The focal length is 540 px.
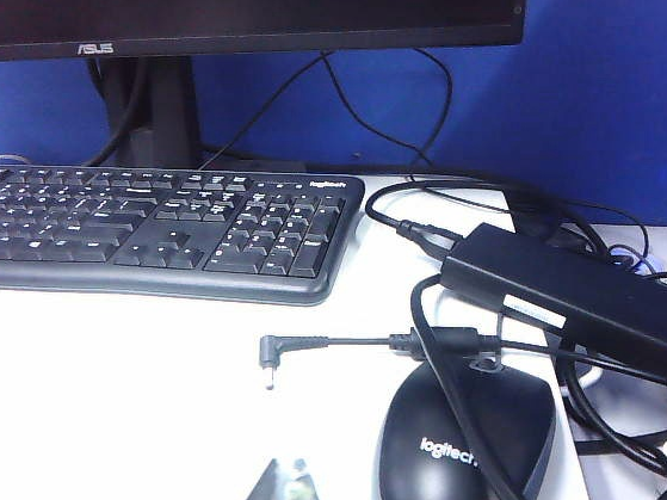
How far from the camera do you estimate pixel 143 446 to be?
248mm

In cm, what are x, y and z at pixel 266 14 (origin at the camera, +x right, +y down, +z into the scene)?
(-4.7, -16.5, 38.3)

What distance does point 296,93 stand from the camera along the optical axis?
54.5 centimetres

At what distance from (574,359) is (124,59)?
0.405 metres

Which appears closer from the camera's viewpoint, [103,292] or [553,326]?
[553,326]

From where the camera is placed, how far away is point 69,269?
0.366 m

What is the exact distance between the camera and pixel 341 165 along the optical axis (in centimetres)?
57.4

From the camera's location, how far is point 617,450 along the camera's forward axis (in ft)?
0.903

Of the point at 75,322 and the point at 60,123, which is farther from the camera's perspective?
the point at 60,123

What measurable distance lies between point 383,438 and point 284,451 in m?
0.056

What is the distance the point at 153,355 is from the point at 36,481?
0.087 metres

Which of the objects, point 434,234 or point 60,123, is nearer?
point 434,234

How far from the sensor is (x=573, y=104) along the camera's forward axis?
20.16 inches

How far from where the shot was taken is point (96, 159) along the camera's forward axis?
0.496m

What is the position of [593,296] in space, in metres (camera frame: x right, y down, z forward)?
(0.145, 0.026, 0.304)

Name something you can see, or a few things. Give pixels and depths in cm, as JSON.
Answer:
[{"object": "black power adapter", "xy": [568, 291], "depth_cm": 30.5}, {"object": "loose barrel plug", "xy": [270, 357], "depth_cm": 28.4}, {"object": "black mouse", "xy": [461, 458], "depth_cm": 19.2}]

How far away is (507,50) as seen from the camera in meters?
0.498

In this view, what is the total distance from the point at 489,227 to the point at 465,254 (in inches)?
1.92
